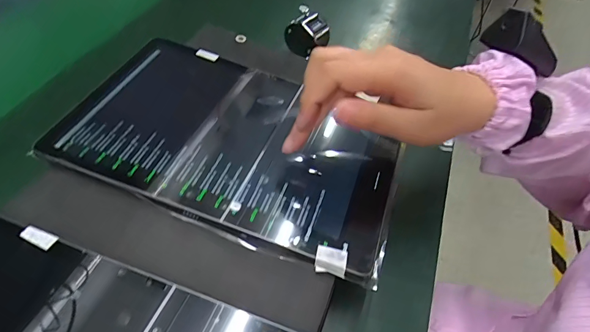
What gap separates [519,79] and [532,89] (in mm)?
11

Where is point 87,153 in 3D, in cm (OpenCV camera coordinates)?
(-15.0, -0.9, 28.2)

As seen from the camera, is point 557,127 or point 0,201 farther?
point 0,201

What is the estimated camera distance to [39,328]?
0.549 meters

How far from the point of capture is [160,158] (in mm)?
286

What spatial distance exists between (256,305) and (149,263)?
7.0 centimetres

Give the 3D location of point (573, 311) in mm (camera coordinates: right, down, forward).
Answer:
(169, 88, 237)

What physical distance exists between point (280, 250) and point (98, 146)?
15.5cm

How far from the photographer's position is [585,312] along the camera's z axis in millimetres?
232

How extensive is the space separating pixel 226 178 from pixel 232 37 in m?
0.190

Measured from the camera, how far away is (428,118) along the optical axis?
0.250 m

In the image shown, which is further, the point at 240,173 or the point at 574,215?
the point at 574,215

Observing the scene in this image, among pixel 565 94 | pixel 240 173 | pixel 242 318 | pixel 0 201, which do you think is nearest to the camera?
pixel 242 318

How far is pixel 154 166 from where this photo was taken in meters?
0.281

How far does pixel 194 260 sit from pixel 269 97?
0.508 feet

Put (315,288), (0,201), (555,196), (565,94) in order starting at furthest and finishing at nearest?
(0,201), (555,196), (565,94), (315,288)

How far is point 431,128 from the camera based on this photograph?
25.8 cm

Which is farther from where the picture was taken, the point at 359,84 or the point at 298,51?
the point at 298,51

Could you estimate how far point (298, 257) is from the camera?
25.5 cm

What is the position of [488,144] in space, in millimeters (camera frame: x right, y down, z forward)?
(143, -16, 288)

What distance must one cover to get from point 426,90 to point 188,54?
0.743 ft

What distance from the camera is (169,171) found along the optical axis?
279 mm

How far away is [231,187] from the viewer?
280mm
